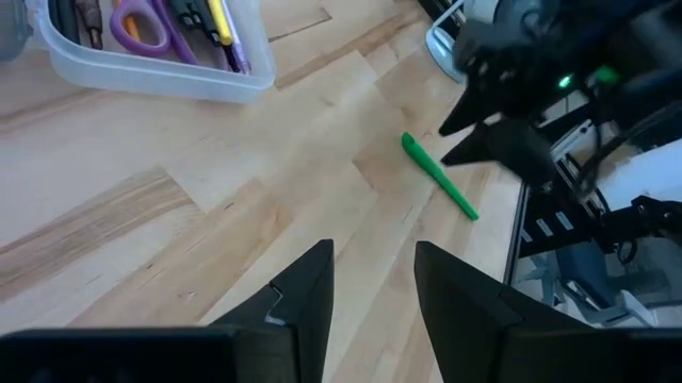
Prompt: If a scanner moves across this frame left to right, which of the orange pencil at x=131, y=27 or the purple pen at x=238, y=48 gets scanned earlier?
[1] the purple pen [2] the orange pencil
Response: 2

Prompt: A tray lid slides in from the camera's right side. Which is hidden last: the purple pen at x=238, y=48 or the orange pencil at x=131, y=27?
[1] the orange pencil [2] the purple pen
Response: 1

